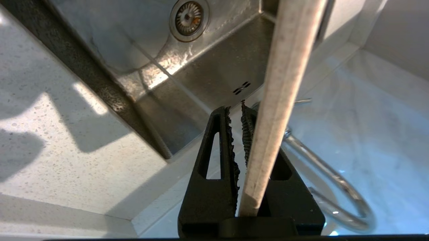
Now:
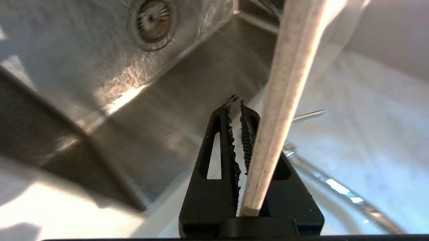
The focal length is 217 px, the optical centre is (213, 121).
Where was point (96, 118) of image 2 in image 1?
[141, 91]
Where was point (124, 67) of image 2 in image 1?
[163, 53]
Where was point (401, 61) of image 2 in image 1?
[413, 64]
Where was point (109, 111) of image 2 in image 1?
[150, 86]
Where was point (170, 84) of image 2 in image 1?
[197, 69]
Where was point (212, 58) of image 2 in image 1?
[234, 50]
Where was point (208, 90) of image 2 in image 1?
[227, 76]
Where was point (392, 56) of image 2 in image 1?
[405, 58]
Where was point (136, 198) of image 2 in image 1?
[164, 150]
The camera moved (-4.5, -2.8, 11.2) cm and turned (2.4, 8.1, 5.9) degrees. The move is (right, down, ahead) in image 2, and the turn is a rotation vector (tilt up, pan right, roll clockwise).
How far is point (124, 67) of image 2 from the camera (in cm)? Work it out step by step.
Same point in image 1: (163, 53)
Lens distortion: small
Corrected for the turn = (163, 53) rotated by (-2.4, -8.1, -5.9) degrees = (124, 67)
Parallax in x = 124 - 124 = 0 px, too small to triangulate
Depth by eye ~ 41.4 cm
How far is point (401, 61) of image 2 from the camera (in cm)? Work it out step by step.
Same point in image 1: (413, 64)
Lens distortion: too large to triangulate
Depth by eye ~ 57.2 cm
